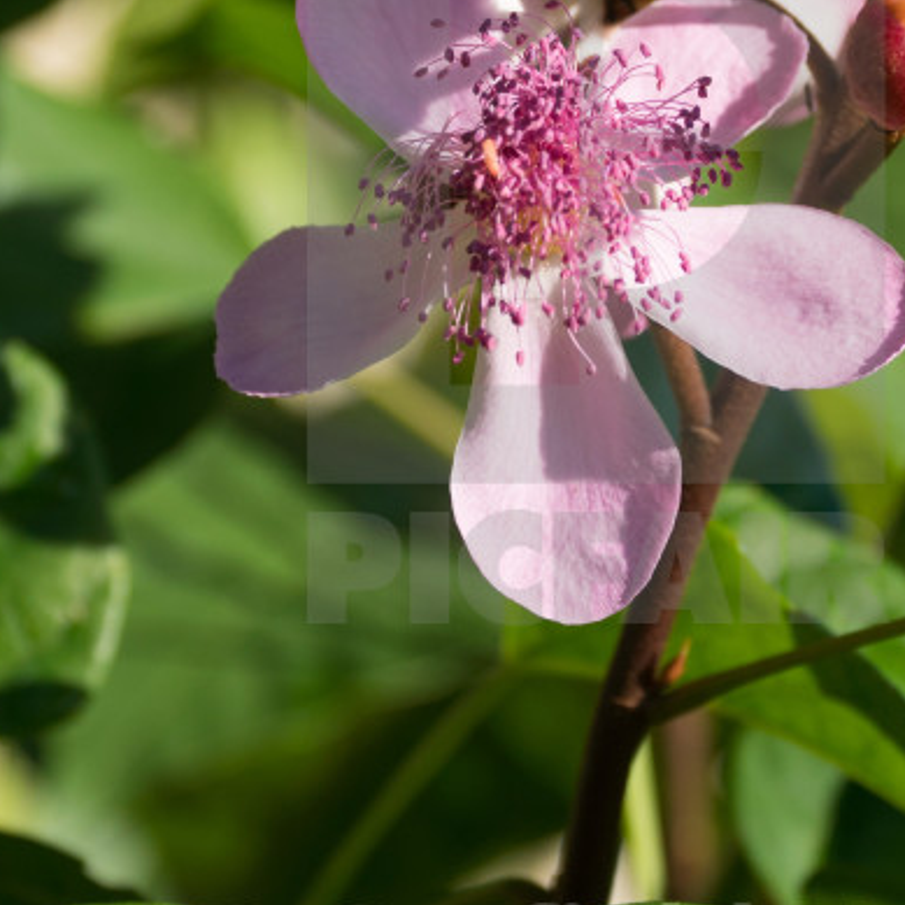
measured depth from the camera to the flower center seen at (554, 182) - 19.2cm
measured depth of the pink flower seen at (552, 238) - 19.3cm
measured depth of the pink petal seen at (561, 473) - 18.5cm
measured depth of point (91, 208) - 28.7cm
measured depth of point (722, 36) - 19.3cm
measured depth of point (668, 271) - 18.9cm
